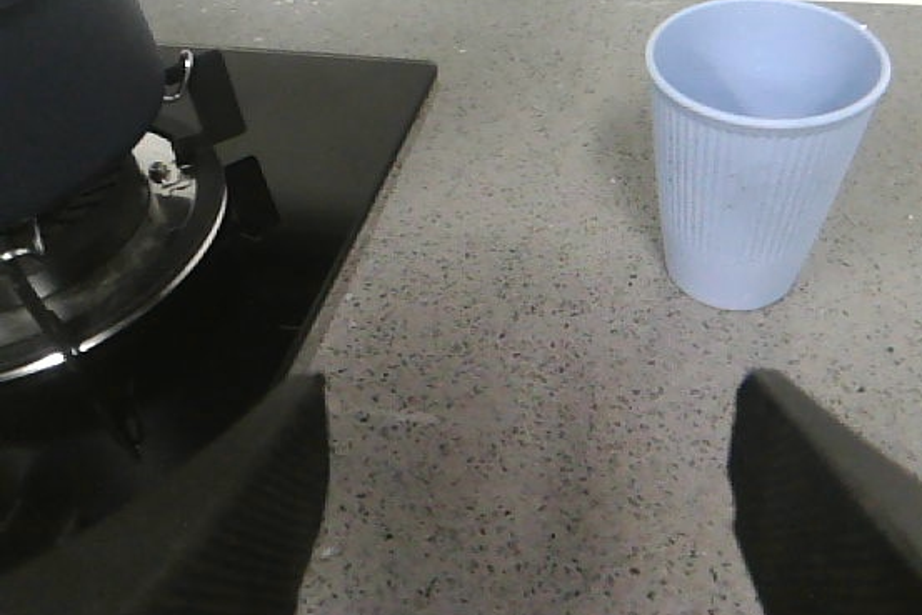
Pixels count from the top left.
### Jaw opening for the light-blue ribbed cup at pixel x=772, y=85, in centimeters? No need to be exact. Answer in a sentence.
Measured across, the light-blue ribbed cup at pixel x=772, y=85 comes to 7 centimeters.

